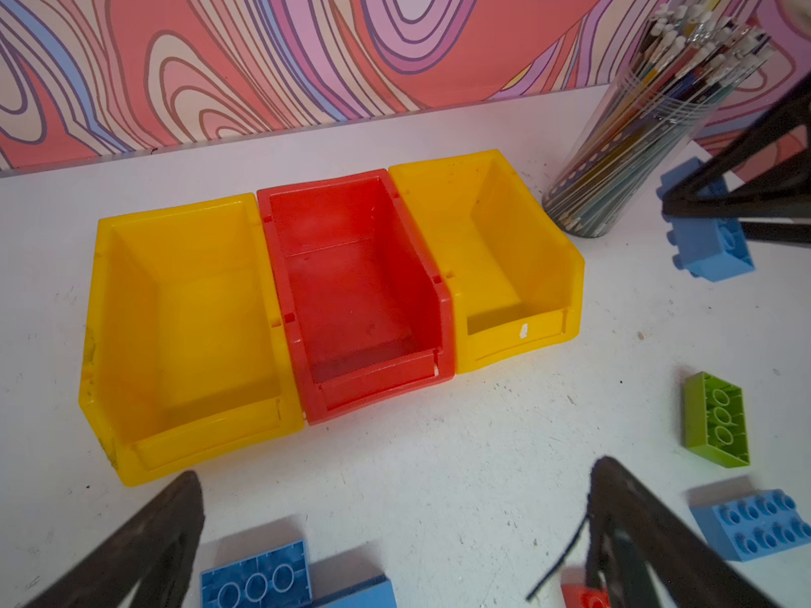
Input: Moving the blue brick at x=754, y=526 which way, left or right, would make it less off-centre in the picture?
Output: Left
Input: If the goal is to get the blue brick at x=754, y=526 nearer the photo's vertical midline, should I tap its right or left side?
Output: Right
